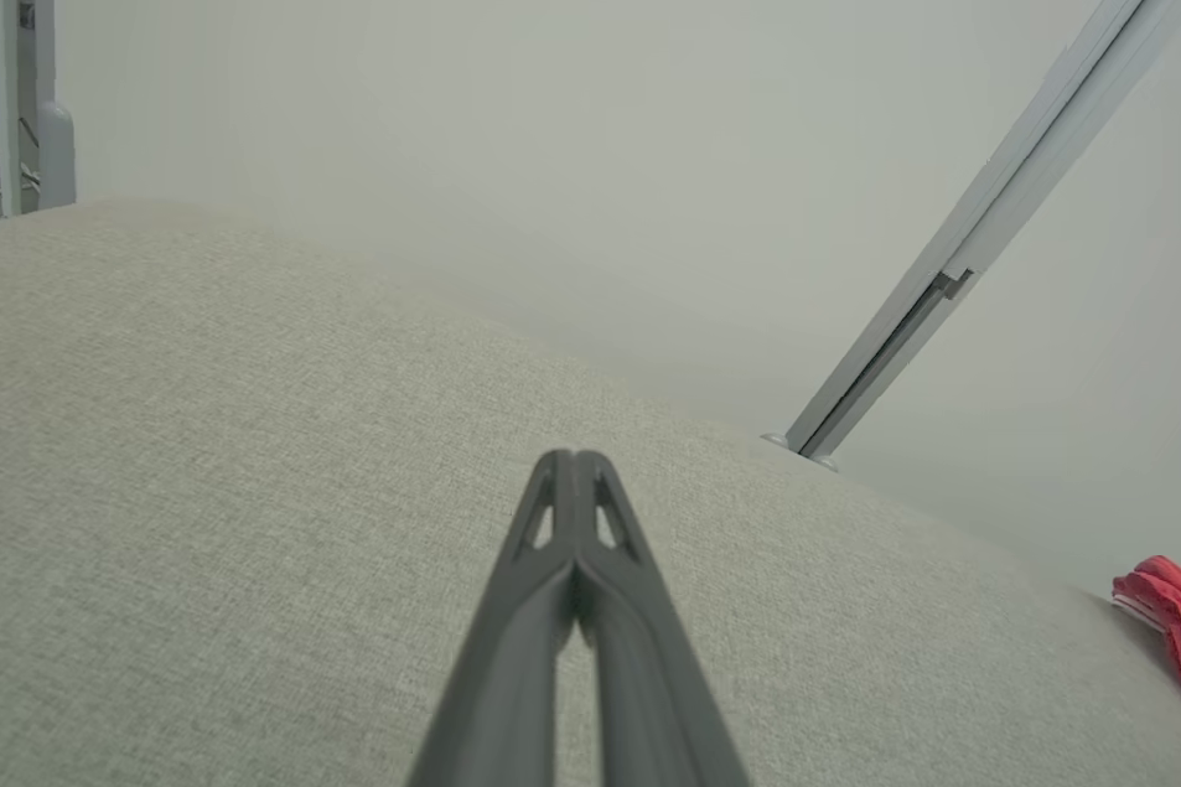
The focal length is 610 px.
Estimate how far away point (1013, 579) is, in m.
0.434
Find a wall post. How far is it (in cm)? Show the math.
Position in the image: (951, 272)
Opposite edges: (959, 199), (1011, 240)
Size in pixels = sqrt((1011 - 959)**2 + (240 - 199)**2) = 66 px
Actual size ~ 7.1 cm
Distance = focal length * actual size / size in pixels = 610 * 7.1 / 66 = 65.6 cm
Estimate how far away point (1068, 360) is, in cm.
66.8
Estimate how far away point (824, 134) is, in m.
0.600
